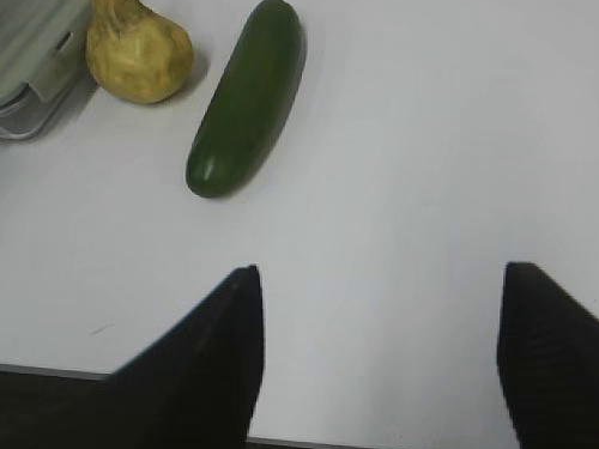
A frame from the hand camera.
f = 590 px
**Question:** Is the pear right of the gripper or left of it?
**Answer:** To bring the tool in line with the pear, nudge it left.

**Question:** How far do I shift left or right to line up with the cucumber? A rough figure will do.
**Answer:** In the left-right direction, the cucumber is displaced from the claw by 87 millimetres to the left.

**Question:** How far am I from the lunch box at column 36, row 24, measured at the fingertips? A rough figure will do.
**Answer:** From the fingertips, the distance to the lunch box comes to 402 millimetres.

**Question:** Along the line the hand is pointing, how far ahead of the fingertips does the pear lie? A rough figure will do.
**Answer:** The axial distance from the jaws to the pear is 321 millimetres.

